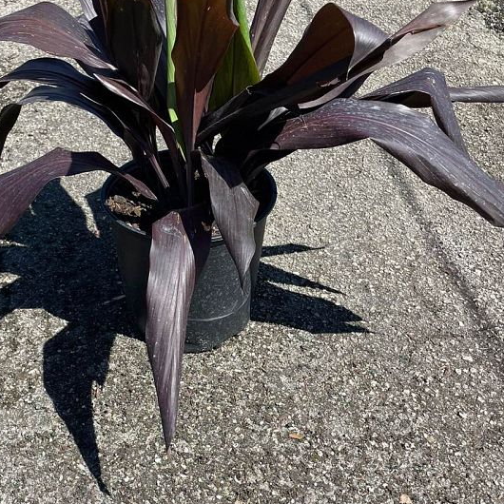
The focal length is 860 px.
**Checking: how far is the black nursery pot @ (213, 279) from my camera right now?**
1.43 m

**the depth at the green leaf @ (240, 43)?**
1.28 m

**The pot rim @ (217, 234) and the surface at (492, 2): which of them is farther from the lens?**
the surface at (492, 2)

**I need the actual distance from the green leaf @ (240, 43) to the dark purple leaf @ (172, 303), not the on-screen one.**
0.40 m

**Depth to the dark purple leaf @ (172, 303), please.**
1.20 m

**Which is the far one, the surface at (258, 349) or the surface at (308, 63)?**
the surface at (258, 349)

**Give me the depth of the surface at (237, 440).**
1.42 m

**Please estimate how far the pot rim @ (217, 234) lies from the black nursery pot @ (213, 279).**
0.10 m

